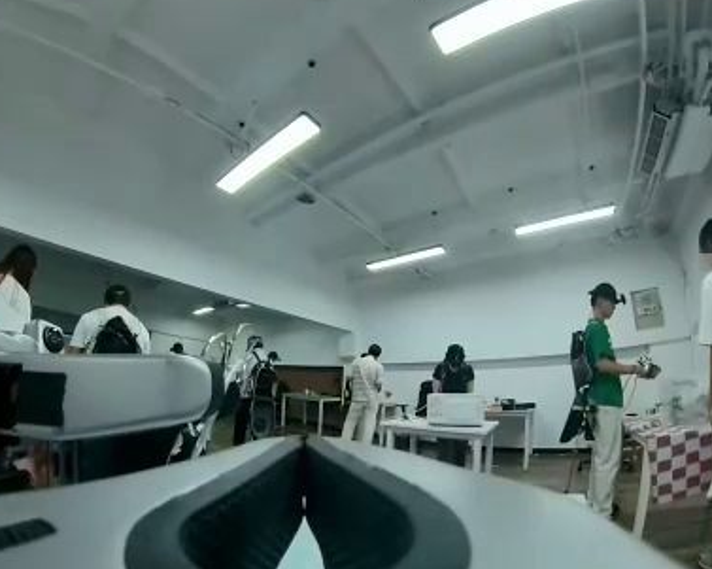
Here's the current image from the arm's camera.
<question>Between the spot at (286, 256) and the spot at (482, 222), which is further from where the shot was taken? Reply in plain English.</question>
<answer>From the camera's viewpoint, the farther of the spot at (482, 222) and the spot at (286, 256) is the spot at (286, 256).</answer>
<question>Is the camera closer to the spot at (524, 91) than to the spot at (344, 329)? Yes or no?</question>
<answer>yes</answer>
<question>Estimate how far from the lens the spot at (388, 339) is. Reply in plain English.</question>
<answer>The spot at (388, 339) is at a depth of 5.34 m.</answer>
